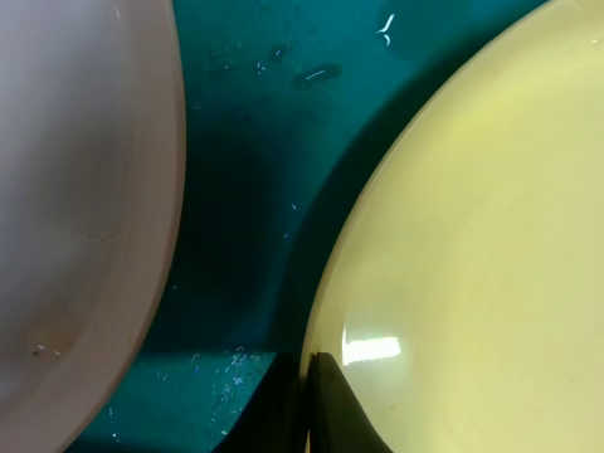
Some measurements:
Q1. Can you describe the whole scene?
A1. A smooth, pale yellow dish fills much of the right side, and a whitish dish is partly visible on the left. Between them is a dark teal surface with shadows and scattered drops of water. The dark, pointed tip of a gripper reaches in from the bottom, by the edge of the yellow dish.

Q2. From this vantage point, how far off is the point at 239,164? Report lengths in cm.
A2. It's about 9.4 centimeters away.

Q3. How far off is the surface at 199,37 from whoever took this picture? Report lengths in cm.
A3. It's roughly 8.5 centimeters from the lens.

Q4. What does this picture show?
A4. It shows a close view of a pale yellow rounded dish and part of a whitish one on a wet teal surface, with a dark gripper tip at the bottom edge.

Q5. Looking at this photo, is the surface at 234,91 farther from the camera than the surface at 268,402? Reply YES or NO.
A5. YES

Q6. Which is farther out, the point at 13,189 or the surface at 424,293?
A6. The surface at 424,293, I'd say.

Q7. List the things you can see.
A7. A pale yellow dish, a whitish dish, a teal surface with water drops, and a dark gripper tip.

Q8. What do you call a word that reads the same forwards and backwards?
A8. A palindrome.

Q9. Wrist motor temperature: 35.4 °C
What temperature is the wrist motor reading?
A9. The wrist motor reads 35.4 °C.

